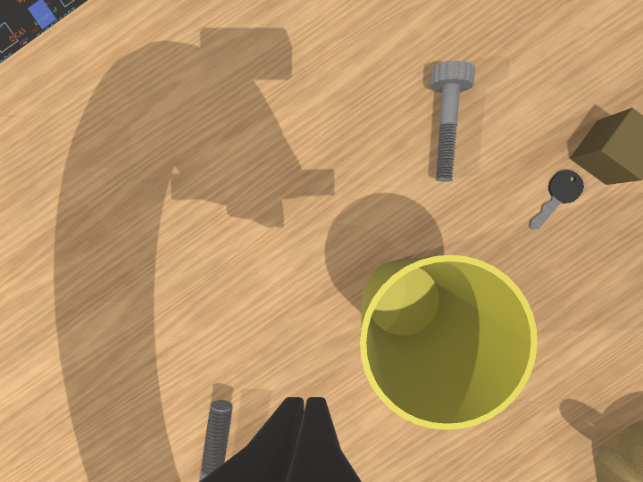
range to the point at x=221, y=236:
11.3 inches.
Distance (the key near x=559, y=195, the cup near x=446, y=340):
5.4 inches.
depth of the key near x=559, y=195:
11.2 inches.
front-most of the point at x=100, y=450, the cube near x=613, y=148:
The cube near x=613, y=148.
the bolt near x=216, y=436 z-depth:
10.6 inches.
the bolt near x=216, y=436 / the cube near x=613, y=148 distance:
12.8 inches.
